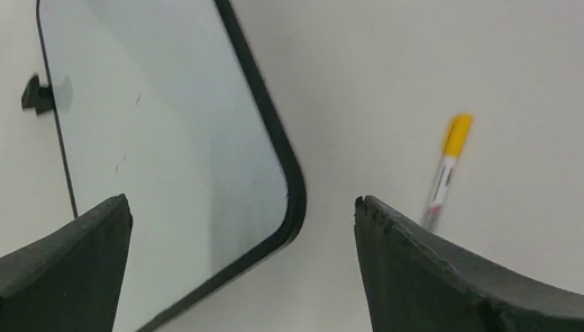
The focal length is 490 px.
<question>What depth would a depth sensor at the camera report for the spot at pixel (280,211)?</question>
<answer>6.6 inches.</answer>
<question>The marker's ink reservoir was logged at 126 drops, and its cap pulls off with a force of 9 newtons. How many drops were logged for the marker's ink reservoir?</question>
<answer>The marker's ink reservoir was logged at 126 drops.</answer>
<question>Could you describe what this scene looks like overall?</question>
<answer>Two dark gripper fingers reach in from the bottom corners over a pale, plain surface. On the left is a white panel with a thick dark border and a rounded corner, with a small dark piece at its far edge. On the right lies a white pen-like marker with a yellow-orange cap, partly hidden behind a finger.</answer>
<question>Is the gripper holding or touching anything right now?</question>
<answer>Nothing that can be seen</answer>
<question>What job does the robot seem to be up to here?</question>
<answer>Possibly reaching for the marker</answer>
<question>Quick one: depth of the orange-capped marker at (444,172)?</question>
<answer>15.4 inches.</answer>
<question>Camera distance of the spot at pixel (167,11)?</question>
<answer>8.8 inches.</answer>
